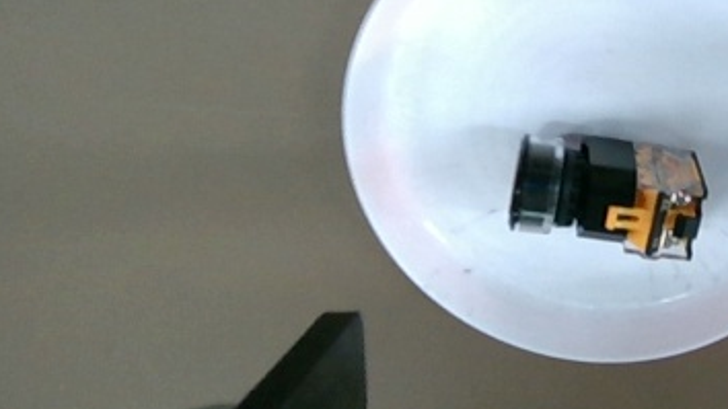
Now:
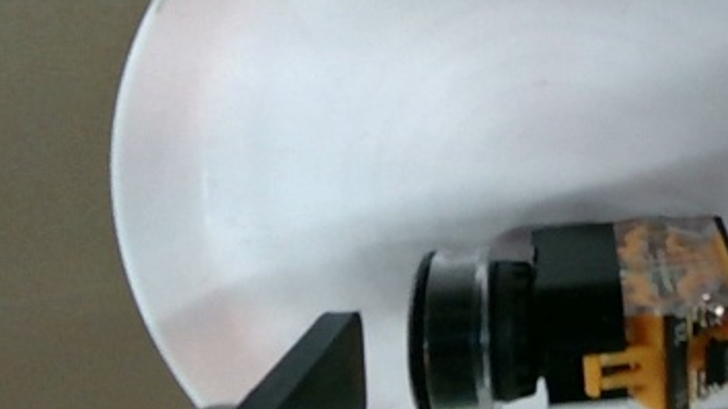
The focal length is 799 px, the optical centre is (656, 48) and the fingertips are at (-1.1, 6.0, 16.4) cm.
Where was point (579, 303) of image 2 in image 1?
[612, 177]
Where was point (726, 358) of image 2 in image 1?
[686, 225]
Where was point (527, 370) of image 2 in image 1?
[575, 208]
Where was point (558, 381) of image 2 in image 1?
[591, 218]
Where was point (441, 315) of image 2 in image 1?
[535, 170]
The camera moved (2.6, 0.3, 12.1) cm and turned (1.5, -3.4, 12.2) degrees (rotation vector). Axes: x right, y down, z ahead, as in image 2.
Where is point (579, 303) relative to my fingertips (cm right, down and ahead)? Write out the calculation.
Match in image 1: (612, 177)
Lens distortion: small
Without the rotation = (612, 177) rotated by (-1.5, 3.4, -12.2) degrees = (690, 200)
Parallax in x = 690 − 579 = 111 px
Pixels from centre = 690 − 656 = 34 px
Depth = (focal length × move right − pixels from centre × move ahead) / parallax = (799 × 2.6 − 34 × 12.1) / 111 = (2077.4 − 411.4) / 111 = 1666 / 111 = 15.0 cm
Right of the camera = (x − centre x) × depth / focal length = (579 − 656) × 15.0 / 799 = -1.4 cm
Down from the camera = (y − centre y) × depth / focal length = (303 − 48) × 15.0 / 799 = 4.8 cm
Offset = (right, down, depth) − fingertips = (-1.4, 4.8, 15.0) − (-1.1, 6.0, 16.4) = (-0.3, -1.2, -1.4) cm
Between the fingers? maybe
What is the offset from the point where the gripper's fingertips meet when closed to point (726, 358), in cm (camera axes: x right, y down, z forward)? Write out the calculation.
Match in image 1: (686, 225)
Lens distortion: small
Without the rotation = (686, 225) rotated by (-1.5, 3.4, -12.2) degrees = (773, 232)
Parallax in y = 232 − 358 = -126 px
Pixels from centre = 232 − 48 = 184 px
Depth = (focal length × move down − pixels from centre × move ahead) / parallax = (799 × 0.3 − 184 × 12.1) / (-126) = (239.7 − 2226.4) / (-126) = -1986.7 / (-126) = 15.8 cm
Right of the camera = (x − centre x) × depth / focal length = (726 − 656) × 15.8 / 799 = 1.4 cm
Down from the camera = (y − centre y) × depth / focal length = (358 − 48) × 15.8 / 799 = 6.1 cm
Offset = (right, down, depth) − fingertips = (1.4, 6.1, 15.8) − (-1.1, 6.0, 16.4) = (2.5, 0.1, -0.6) cm
Between the fingers? maybe
